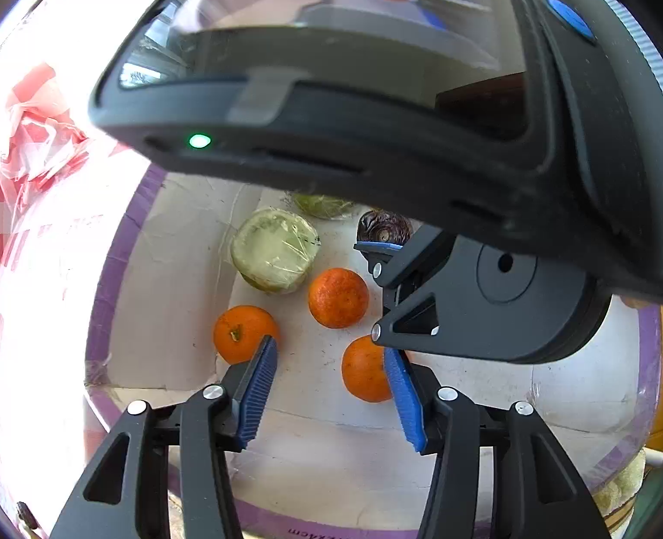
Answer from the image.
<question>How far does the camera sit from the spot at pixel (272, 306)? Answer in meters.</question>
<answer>0.184 m</answer>
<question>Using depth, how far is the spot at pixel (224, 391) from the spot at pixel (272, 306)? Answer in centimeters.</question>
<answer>10.9 cm</answer>
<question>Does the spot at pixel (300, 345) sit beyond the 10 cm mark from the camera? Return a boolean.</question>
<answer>true</answer>
